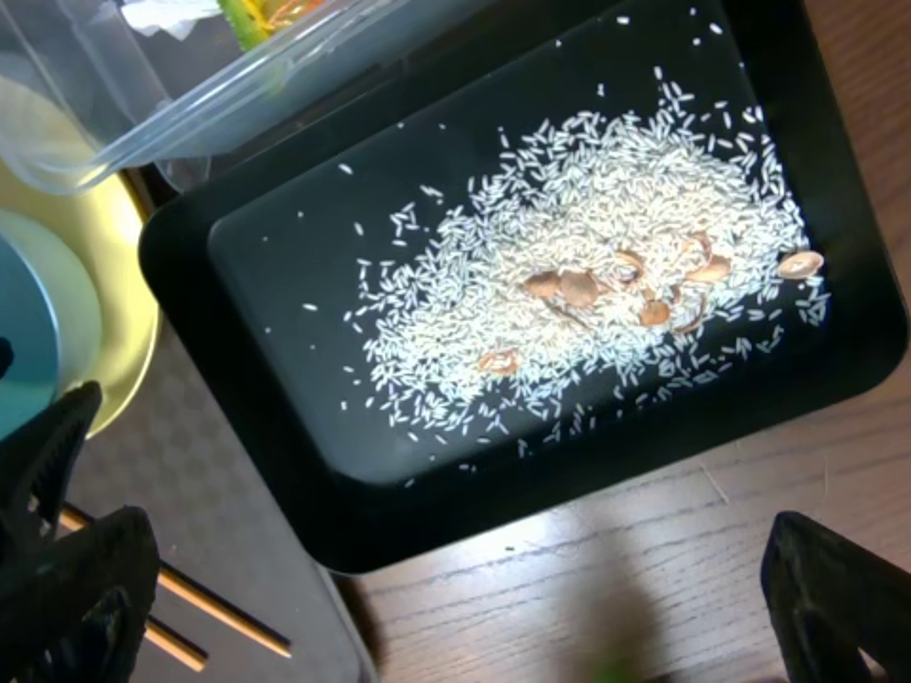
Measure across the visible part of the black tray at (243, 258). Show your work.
Real size ≈ 27.0 cm
Edge pixels: (201, 373), (845, 139)
Size in pixels = √((845 - 201)² + (373 - 139)²) = 685 px
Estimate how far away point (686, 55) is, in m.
0.248
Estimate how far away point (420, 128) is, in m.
0.268
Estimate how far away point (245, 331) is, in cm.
30.0
